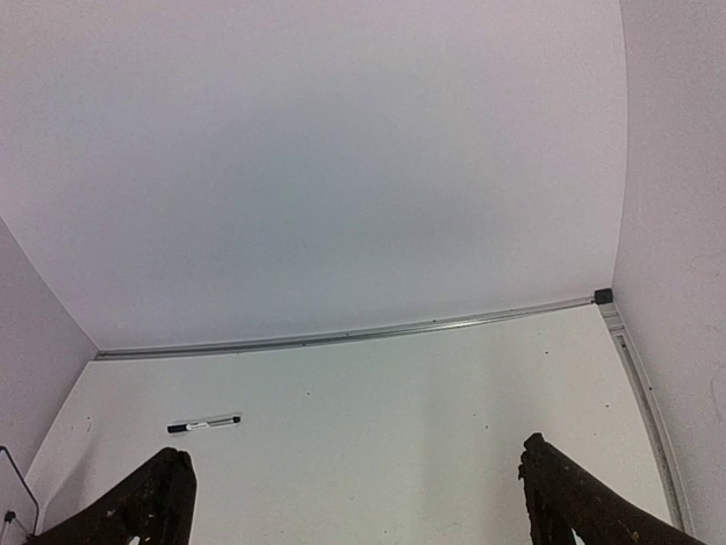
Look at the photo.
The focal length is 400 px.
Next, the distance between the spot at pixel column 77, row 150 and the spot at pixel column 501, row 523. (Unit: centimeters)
79.6 centimeters

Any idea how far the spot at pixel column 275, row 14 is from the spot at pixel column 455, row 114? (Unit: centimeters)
24.3 centimeters

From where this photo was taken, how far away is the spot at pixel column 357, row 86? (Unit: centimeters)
43.7 centimeters

